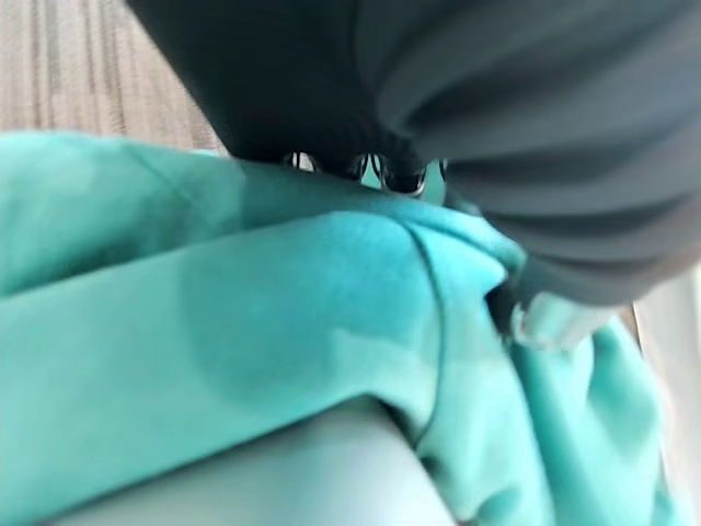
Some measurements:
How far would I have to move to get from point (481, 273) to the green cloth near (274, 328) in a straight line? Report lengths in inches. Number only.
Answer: 2.2
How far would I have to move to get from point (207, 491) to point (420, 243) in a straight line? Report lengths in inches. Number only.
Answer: 3.0
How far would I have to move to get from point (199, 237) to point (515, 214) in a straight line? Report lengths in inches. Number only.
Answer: 3.1
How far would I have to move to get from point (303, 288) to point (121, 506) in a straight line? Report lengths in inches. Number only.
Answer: 2.4
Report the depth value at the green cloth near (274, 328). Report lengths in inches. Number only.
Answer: 3.0
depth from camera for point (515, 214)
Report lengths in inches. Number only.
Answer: 2.7
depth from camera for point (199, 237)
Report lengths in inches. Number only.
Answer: 3.6
